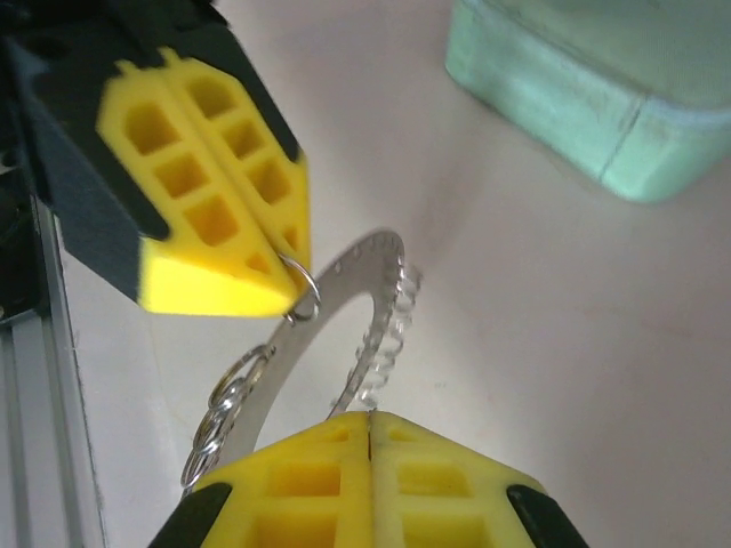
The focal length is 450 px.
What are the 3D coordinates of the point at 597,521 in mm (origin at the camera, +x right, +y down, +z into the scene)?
(136, 144, 258)

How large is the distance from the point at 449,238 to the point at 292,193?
252 millimetres

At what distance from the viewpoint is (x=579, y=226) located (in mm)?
352

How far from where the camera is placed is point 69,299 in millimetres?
349

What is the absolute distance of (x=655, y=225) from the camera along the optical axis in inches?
13.71

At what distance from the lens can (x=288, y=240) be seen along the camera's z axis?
119 mm

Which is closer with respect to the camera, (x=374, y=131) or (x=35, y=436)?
(x=35, y=436)

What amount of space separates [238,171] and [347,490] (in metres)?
0.08

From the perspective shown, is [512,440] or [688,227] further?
[688,227]

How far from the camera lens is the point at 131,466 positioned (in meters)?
0.29

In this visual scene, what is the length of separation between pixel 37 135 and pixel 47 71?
0.043ft

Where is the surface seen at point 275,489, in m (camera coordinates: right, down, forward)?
(-0.013, 0.033, 0.068)

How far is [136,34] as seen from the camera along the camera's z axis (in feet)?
0.33

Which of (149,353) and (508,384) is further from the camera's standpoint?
(149,353)

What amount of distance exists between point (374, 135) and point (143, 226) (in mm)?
345

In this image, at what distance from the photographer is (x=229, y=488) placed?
0.06m

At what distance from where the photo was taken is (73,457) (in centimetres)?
29.3
